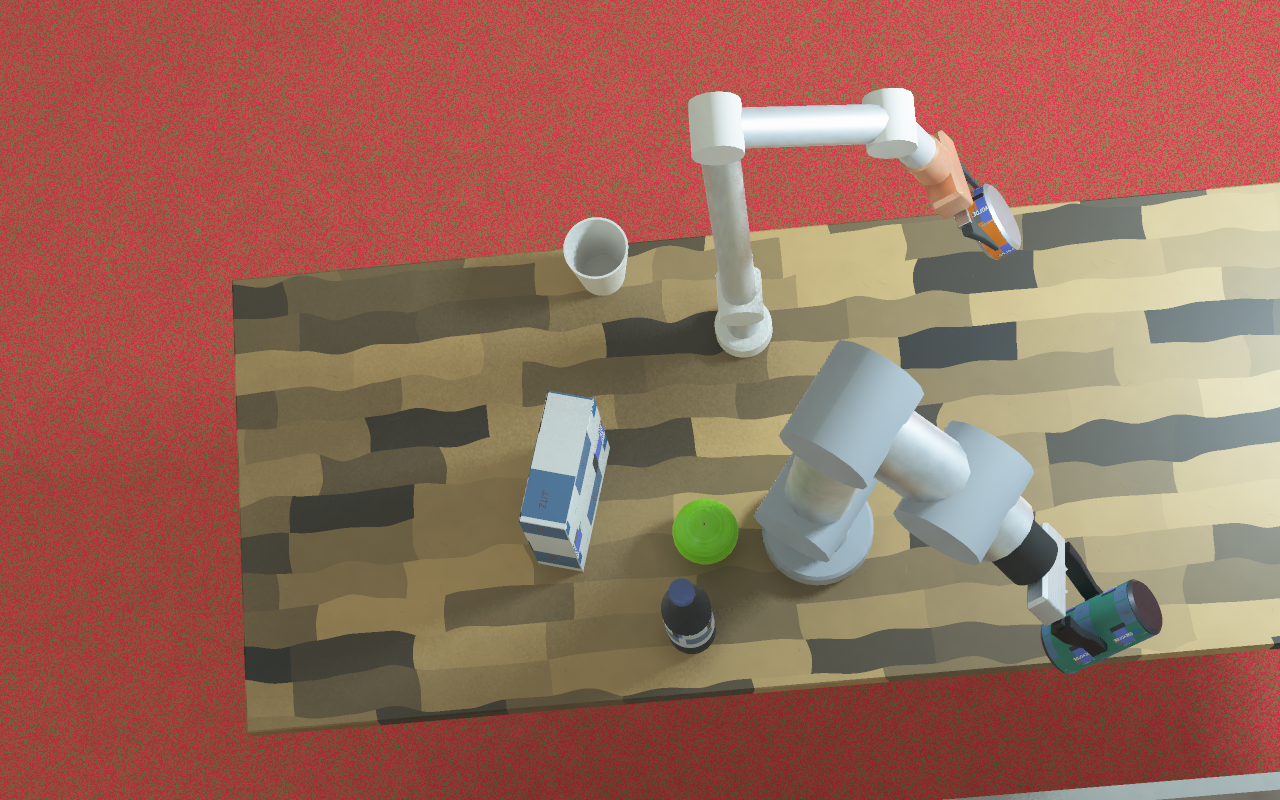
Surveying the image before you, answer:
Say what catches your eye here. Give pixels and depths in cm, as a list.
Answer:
- can (1108, 621): 302.2 cm

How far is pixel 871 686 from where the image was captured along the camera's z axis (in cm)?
410.9

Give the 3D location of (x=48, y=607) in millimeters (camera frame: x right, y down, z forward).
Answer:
(-904, 317, 4233)

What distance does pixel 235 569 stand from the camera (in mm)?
4228

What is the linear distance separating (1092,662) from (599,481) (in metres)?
0.714

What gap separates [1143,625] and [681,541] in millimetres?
644

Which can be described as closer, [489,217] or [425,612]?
[425,612]

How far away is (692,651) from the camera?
11.218ft

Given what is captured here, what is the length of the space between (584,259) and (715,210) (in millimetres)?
532

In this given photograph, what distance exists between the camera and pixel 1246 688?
4.068 metres

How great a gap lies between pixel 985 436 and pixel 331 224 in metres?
1.723

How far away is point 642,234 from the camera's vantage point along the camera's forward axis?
433.2 cm

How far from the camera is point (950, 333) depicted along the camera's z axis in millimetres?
3526

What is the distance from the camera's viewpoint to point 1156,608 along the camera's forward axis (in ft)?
9.994

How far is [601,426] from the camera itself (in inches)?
134.01

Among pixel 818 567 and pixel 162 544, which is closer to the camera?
pixel 818 567

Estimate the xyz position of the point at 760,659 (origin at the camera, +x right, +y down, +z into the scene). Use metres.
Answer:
(0.149, 0.321, 3.427)
